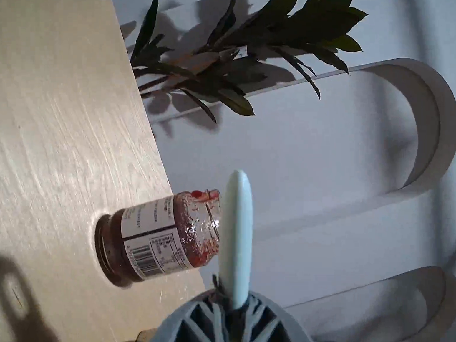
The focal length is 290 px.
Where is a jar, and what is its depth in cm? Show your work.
Location: (170, 234)
Endpoints: (152, 201), (171, 273)
Apparent size = √((171 - 152)² + (273 - 201)²) = 74 px
Actual size ≈ 5.3 cm
Depth = focal length × actual size / apparent size = 290 × 5.3 / 74 = 20.8 cm
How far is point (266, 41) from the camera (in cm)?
114.9
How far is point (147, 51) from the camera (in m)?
1.13
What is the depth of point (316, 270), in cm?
174.3
